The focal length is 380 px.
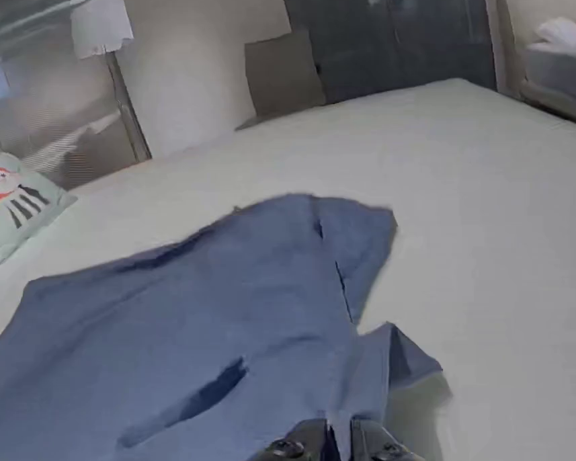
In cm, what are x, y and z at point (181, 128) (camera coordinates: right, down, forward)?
(-84.3, -80.1, 289.0)

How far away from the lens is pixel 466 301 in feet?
0.943

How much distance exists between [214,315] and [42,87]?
2.332 metres

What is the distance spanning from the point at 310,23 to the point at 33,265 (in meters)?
2.433

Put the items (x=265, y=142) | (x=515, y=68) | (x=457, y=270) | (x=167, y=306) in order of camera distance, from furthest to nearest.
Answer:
(x=515, y=68) → (x=265, y=142) → (x=167, y=306) → (x=457, y=270)

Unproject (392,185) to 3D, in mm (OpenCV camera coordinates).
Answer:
(149, -67, 534)

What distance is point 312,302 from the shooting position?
0.323 meters

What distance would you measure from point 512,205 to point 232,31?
8.797 ft

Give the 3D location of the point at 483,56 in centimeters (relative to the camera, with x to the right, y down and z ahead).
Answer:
(143.3, -136.7, 247.1)

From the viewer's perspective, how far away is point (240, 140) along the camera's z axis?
3.808 feet

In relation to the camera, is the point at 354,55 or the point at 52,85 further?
the point at 354,55

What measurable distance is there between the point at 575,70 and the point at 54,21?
10.504 feet

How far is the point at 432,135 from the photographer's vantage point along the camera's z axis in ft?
2.284

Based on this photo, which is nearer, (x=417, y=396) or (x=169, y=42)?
(x=417, y=396)

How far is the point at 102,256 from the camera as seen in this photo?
65.4 cm

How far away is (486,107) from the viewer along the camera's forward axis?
79.0 centimetres

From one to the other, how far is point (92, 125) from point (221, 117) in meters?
0.961

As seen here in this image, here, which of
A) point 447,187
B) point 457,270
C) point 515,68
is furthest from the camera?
point 515,68

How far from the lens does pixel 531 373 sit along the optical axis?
20.5cm

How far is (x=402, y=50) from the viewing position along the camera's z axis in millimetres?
2535

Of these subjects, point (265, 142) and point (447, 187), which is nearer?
point (447, 187)

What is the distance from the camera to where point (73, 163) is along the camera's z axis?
7.000ft

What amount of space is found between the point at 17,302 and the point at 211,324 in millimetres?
543
